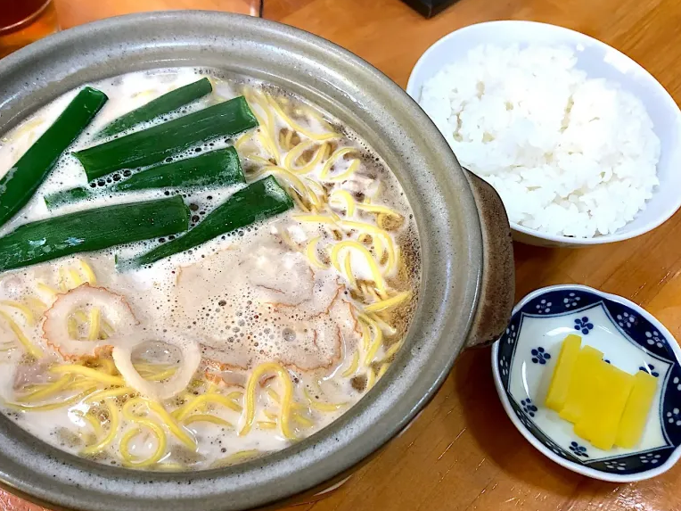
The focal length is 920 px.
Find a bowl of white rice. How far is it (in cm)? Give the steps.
Position in the image: (559, 131)
Edges: (428, 51), (679, 203)
Size in the image = sqrt((679 - 428)^2 + (203 - 51)^2) = 293 px
Real size: about 13.2 cm
Distance = focal length * real size / size in the image = 920 * 13.2 / 293 = 41.4 cm
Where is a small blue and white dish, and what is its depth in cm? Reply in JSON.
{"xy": [619, 349], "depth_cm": 37.2}
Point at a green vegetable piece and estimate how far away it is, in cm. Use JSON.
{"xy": [75, 235], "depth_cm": 30.3}
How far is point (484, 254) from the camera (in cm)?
28.7
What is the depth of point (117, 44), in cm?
32.6
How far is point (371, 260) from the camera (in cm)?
30.8
